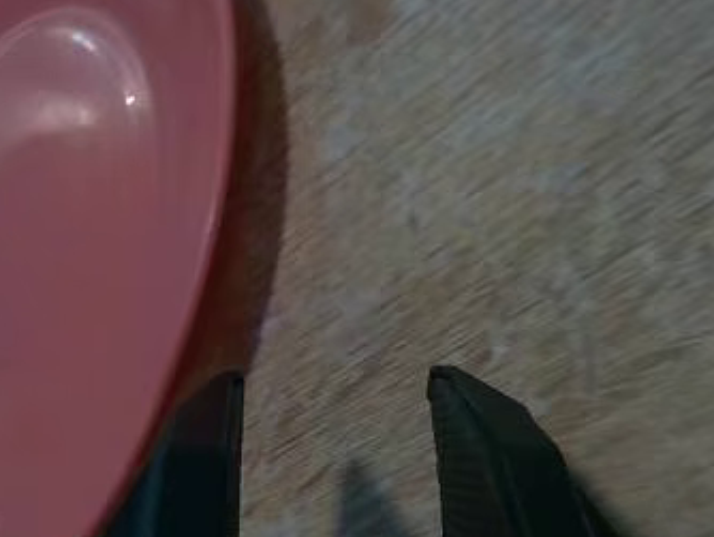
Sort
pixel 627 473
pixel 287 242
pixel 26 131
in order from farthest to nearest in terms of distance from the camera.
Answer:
pixel 26 131 → pixel 287 242 → pixel 627 473

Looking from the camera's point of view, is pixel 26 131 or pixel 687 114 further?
pixel 26 131

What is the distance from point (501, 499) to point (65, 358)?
0.435ft

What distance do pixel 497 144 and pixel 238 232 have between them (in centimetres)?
5.5

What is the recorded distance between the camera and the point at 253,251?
0.548 ft

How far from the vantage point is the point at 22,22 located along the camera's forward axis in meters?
0.239

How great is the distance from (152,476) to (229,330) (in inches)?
3.32

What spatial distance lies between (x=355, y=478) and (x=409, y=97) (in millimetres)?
66

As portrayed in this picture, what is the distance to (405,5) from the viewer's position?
0.532ft

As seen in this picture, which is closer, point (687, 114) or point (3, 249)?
point (687, 114)

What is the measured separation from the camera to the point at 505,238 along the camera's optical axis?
0.137m

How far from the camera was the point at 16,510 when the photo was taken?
0.183m

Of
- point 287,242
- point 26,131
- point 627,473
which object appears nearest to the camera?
point 627,473

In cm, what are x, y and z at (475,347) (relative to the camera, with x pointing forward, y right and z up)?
(13.5, 1.8, -1.2)

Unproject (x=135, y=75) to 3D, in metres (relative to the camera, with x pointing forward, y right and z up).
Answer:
(0.197, -0.051, 0.044)

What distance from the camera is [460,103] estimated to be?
14.9 cm

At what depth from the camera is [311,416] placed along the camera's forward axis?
149 mm

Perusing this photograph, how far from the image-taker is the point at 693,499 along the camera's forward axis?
111 millimetres

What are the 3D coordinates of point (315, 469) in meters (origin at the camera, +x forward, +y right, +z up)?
(0.145, -0.007, -0.034)

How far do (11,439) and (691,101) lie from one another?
0.511ft

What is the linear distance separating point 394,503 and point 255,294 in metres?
0.049

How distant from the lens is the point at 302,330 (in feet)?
0.508

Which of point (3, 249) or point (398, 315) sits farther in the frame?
point (3, 249)
